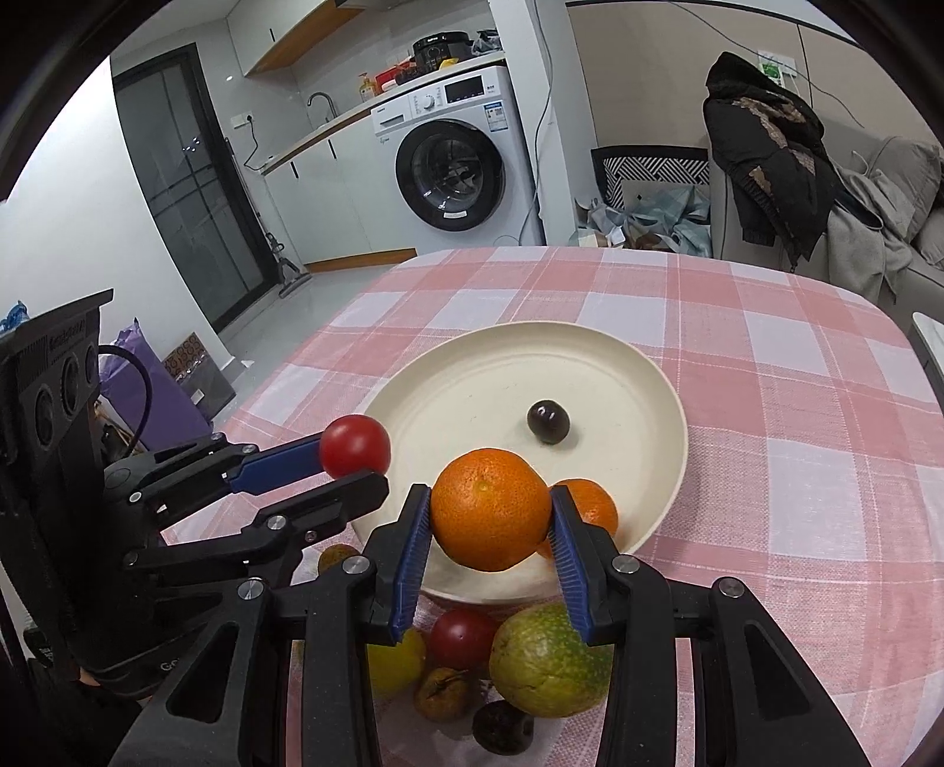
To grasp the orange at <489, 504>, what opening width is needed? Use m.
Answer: 0.037m.
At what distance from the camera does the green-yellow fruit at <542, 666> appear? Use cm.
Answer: 9.3cm.
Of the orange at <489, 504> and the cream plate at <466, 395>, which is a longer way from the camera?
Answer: The cream plate.
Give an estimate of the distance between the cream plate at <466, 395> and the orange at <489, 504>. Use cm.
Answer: 15.7cm.
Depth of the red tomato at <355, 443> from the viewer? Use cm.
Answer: 14.2cm.
